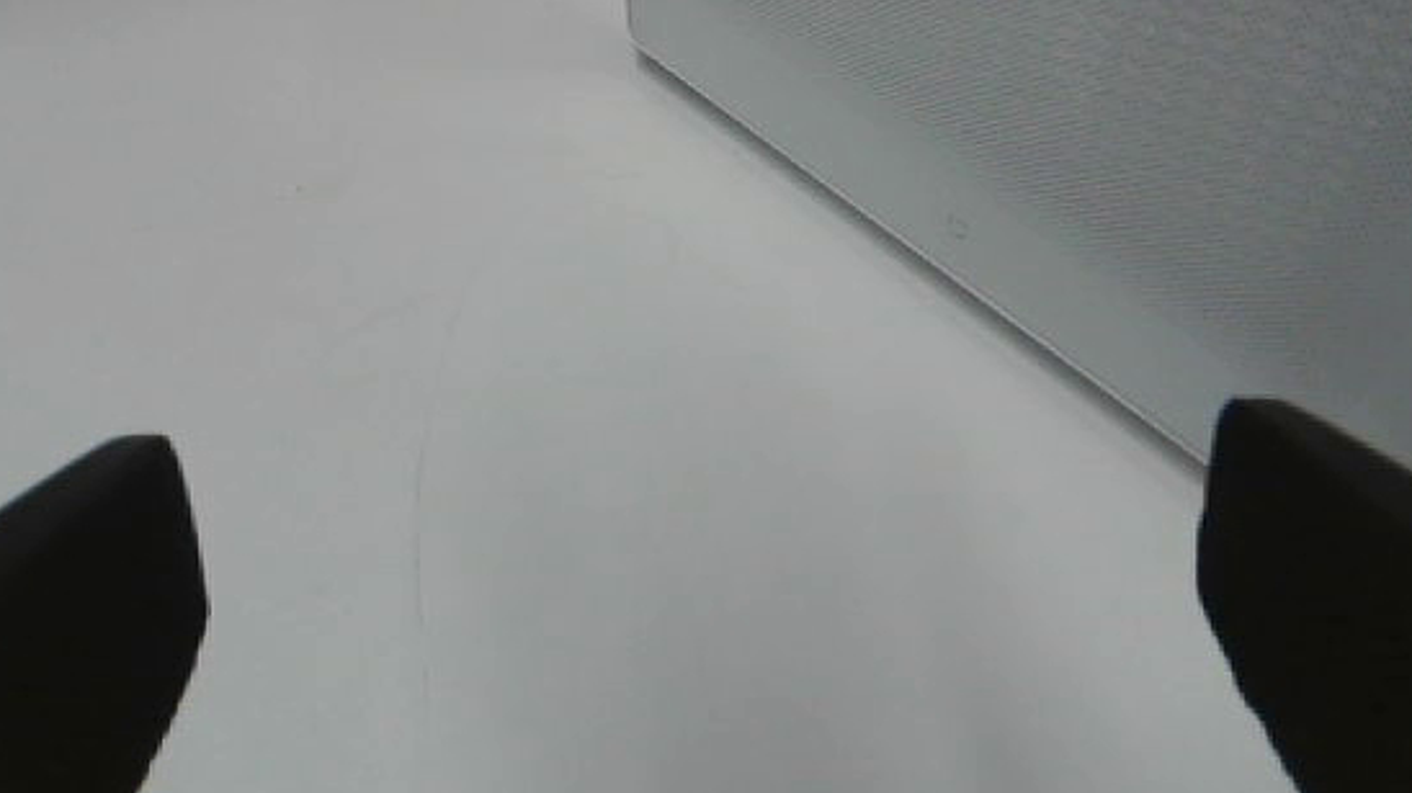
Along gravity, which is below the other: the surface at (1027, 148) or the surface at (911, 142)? surface at (911, 142)
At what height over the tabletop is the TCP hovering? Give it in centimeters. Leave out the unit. 25.3
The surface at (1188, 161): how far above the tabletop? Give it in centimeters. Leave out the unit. 13.7
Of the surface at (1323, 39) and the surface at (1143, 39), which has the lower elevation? surface at (1143, 39)
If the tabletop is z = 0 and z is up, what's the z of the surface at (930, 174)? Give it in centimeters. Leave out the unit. 6.7
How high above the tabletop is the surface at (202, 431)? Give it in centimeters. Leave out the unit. 0.0
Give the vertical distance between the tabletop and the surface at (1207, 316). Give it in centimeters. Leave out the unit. 9.6
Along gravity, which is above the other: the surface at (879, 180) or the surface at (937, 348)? surface at (879, 180)
